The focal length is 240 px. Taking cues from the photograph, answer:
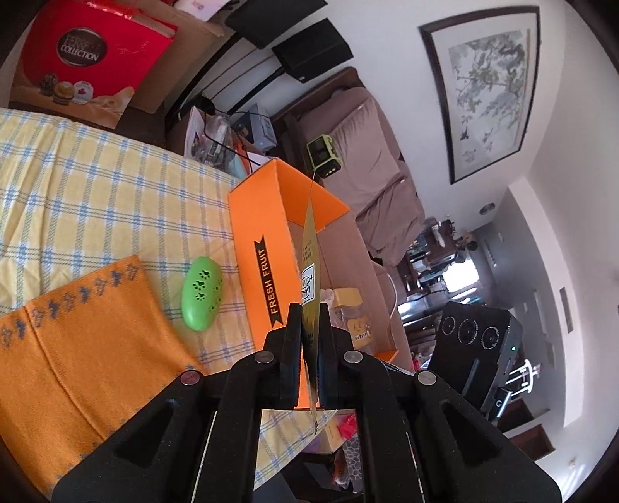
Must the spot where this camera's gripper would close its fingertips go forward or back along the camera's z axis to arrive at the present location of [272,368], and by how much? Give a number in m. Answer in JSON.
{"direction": "back", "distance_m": 0.058}

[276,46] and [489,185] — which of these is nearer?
[276,46]

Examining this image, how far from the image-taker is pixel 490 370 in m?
0.118

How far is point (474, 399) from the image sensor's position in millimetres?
118

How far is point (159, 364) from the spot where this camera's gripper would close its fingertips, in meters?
0.131

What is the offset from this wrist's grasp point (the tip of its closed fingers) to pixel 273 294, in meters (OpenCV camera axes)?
(-0.035, 0.011, 0.113)

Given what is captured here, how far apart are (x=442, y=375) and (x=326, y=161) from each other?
675 mm

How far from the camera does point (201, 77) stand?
1.777 ft

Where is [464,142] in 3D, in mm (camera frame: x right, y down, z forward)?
(1191, -814, 1399)

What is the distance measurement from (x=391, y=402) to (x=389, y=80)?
124.5 centimetres

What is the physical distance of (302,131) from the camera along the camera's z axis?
2.966 feet

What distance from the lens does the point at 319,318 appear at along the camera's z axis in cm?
9.5

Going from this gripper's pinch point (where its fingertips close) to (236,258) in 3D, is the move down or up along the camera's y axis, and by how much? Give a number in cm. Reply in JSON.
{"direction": "up", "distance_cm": 2.4}

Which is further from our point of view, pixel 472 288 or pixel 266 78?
pixel 472 288

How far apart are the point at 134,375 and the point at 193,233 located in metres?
0.166

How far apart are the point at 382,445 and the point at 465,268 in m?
4.689

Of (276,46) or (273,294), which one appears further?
(276,46)

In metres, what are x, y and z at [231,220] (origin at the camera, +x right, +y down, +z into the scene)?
(-0.103, -0.040, 0.310)

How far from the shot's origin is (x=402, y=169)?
1.310m

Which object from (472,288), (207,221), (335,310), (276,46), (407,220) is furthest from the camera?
(472,288)

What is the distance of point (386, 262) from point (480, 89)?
156.1 cm

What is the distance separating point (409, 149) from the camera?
4.572 feet

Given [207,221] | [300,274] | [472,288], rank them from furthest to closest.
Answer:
[472,288] → [207,221] → [300,274]

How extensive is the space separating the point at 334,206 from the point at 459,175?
2.043 m

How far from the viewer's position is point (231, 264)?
0.281 meters

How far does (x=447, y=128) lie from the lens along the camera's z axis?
1.248 m

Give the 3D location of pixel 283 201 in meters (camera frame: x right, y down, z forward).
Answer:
(-0.037, -0.078, 0.375)
